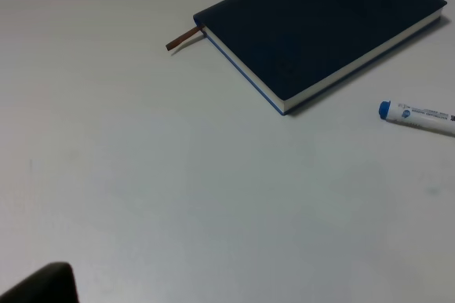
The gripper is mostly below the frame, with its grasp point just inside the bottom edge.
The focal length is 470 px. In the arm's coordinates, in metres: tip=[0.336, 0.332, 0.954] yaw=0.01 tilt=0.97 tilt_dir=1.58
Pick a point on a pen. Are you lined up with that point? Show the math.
Pen: at (440, 121)
Going straight down, the gripper lands: below the picture
Error right in the picture ~ 0.161 m
Error up in the picture ~ 0.223 m
Picture right, in the arm's axes = (cos(yaw), sin(yaw)) = (cos(0.01), sin(0.01)) = (1.000, 0.010)
Picture up, in the arm's axes = (-sin(yaw), cos(yaw)) = (-0.010, 1.000)
Move = error right * picture right + error up * picture up = 0.161 * (1.000, 0.010) + 0.223 * (-0.010, 1.000) = (0.159, 0.225) m
Goal = tip + move = (0.336, 0.332) + (0.159, 0.225) = (0.495, 0.557) m
Distance to move = sqrt(0.159**2 + 0.225**2) = 0.276 m
Lined up (within 0.02 m)? 0.276 >= 0.02, so no
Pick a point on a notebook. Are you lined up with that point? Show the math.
Notebook: at (314, 34)
Going straight down, the gripper lands: below the picture
Error right in the picture ~ 0.058 m
Error up in the picture ~ 0.331 m
Picture right, in the arm's axes = (cos(yaw), sin(yaw)) = (cos(0.01), sin(0.01)) = (1.000, 0.010)
Picture up, in the arm's axes = (-sin(yaw), cos(yaw)) = (-0.010, 1.000)
Move = error right * picture right + error up * picture up = 0.058 * (1.000, 0.010) + 0.331 * (-0.010, 1.000) = (0.055, 0.332) m
Goal = tip + move = (0.336, 0.332) + (0.055, 0.332) = (0.391, 0.664) m
Distance to move = sqrt(0.055**2 + 0.332**2) = 0.337 m
Lined up (within 0.02 m)? 0.337 >= 0.02, so no
